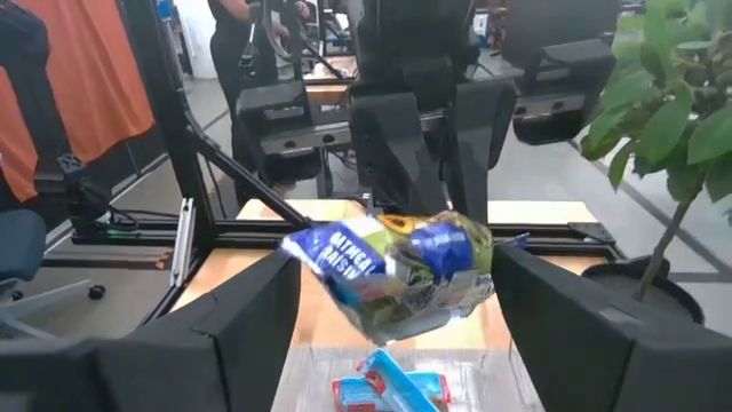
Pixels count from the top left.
What is the depth value of the spot at pixel <151, 184>? Tell me briefly. Answer: I'd estimate 294.6 centimetres.
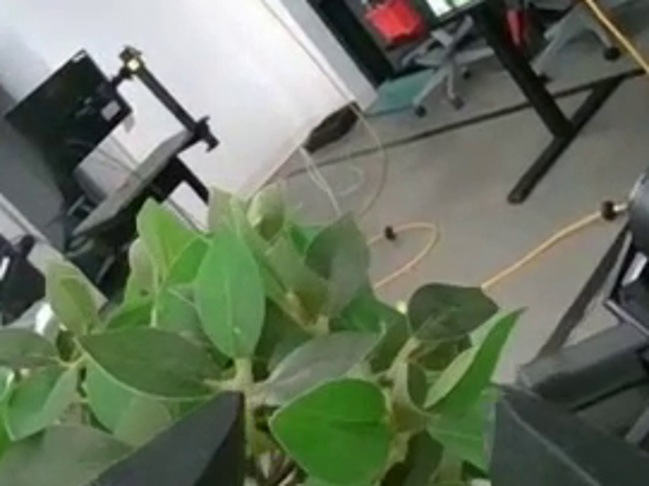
What is the depth value of the spot at pixel <262, 221>? Tell me briefly. Answer: I'd estimate 24.1 centimetres.
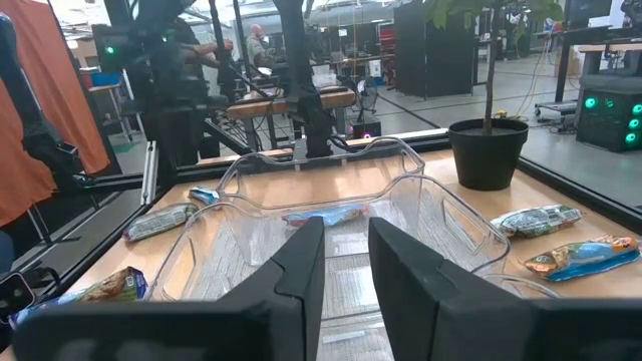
What is the depth value of the spot at pixel <229, 246>? Tell me briefly. Answer: I'd estimate 45.1 centimetres.
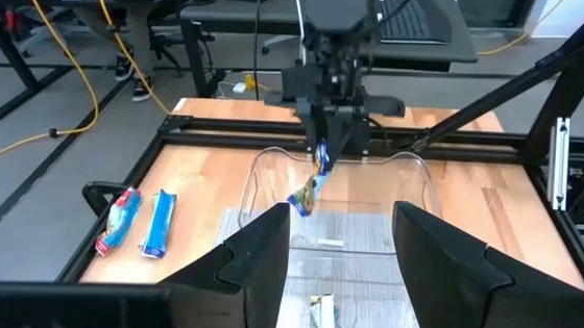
What is the depth value of the spot at pixel <44, 258>? Tell me briefly. Answer: I'd estimate 160.3 centimetres.
